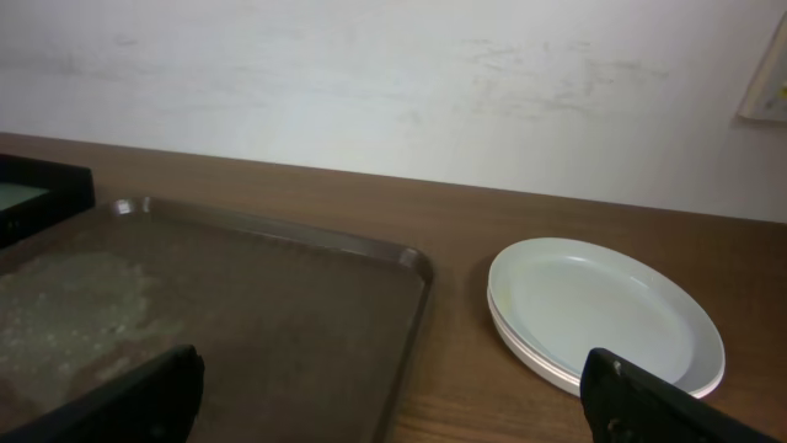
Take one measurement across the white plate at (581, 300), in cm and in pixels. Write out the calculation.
Actual size: about 18.3 cm
Edges: (495, 314), (710, 320)
Size in pixels = sqrt((710 - 495)^2 + (320 - 314)^2) = 215 px
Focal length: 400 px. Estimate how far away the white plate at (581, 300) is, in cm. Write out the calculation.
Depth = focal length * actual size / size in pixels = 400 * 18.3 / 215 = 34.0 cm
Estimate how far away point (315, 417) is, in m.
0.263
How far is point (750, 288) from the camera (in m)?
0.424
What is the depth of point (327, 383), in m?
0.288
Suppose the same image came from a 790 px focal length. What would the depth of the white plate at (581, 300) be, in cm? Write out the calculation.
Depth = focal length * actual size / size in pixels = 790 * 18.3 / 215 = 67.2 cm
